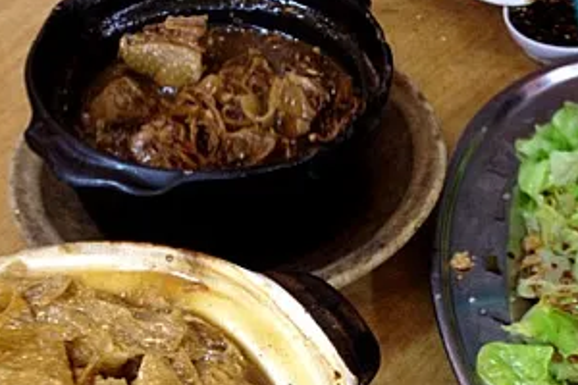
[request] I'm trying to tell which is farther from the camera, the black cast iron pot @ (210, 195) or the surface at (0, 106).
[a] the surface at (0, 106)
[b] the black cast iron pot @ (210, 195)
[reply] a
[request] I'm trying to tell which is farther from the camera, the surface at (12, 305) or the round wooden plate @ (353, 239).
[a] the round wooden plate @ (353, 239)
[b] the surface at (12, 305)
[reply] a
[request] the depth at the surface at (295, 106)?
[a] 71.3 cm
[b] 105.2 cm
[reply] a
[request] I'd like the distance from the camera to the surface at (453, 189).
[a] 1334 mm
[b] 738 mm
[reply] b
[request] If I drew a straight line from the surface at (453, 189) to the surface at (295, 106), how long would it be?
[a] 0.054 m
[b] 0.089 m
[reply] b
